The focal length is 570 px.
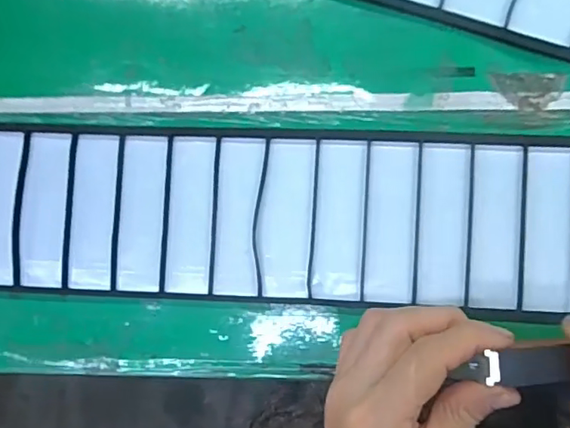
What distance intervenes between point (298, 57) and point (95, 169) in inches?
5.25

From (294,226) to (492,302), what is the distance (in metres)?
0.12

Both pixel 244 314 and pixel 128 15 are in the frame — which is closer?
pixel 244 314

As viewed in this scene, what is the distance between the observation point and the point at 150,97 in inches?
13.71

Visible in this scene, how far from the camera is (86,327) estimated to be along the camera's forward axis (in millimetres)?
333

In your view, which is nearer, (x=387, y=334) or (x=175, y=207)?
(x=387, y=334)

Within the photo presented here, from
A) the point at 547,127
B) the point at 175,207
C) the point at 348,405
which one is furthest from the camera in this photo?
the point at 175,207

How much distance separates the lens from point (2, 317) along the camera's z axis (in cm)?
33.7

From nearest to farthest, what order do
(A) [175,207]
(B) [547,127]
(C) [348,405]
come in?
(C) [348,405] → (B) [547,127] → (A) [175,207]

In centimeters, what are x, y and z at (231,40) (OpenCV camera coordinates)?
(-2.9, -9.9, 34.9)

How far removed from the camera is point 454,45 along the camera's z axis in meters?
0.32

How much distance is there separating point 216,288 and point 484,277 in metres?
0.15

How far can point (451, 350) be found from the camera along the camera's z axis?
0.21 m

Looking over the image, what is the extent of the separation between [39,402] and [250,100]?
936 mm

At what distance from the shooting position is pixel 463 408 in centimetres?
22.7

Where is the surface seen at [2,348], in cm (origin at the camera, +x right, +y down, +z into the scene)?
(-16.1, 7.9, 33.6)

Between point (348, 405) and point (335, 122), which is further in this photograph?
point (335, 122)

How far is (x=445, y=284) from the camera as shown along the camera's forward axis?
300 mm

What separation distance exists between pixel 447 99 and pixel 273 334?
0.532 feet

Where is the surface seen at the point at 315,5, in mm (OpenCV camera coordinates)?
(19, -117, 341)

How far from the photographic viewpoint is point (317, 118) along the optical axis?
1.077ft

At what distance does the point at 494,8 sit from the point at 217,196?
0.18 meters

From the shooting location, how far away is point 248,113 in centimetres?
33.6
